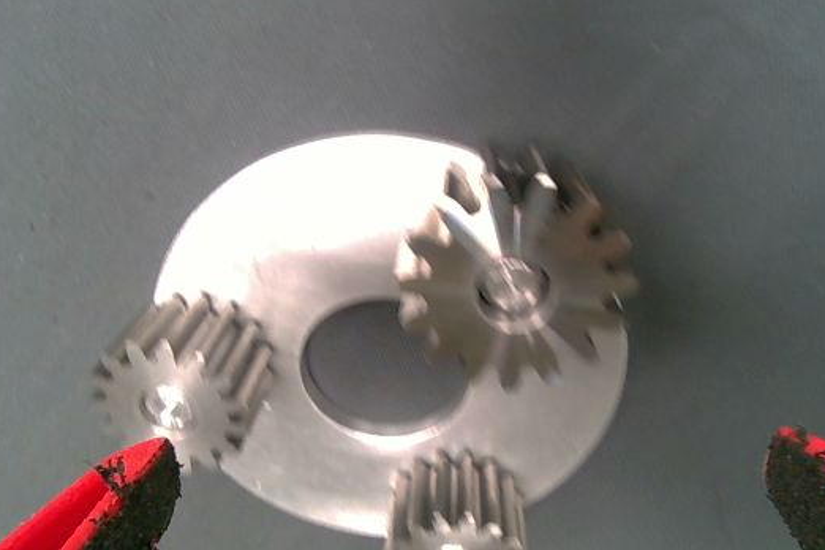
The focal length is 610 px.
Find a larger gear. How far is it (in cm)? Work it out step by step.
Pixel: (504, 271)
Endpoints: (463, 361), (575, 180)
Apparent span = √((575 − 463)² + (361 − 180)²) = 213 px
True span ≈ 4.5 cm
Depth = focal length × true span / apparent span = 610 × 4.5 / 213 = 12.9 cm
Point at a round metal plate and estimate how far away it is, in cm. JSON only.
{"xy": [297, 236], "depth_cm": 15.7}
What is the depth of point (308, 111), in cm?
14.9
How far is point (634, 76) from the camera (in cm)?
14.3
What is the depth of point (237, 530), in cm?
22.2
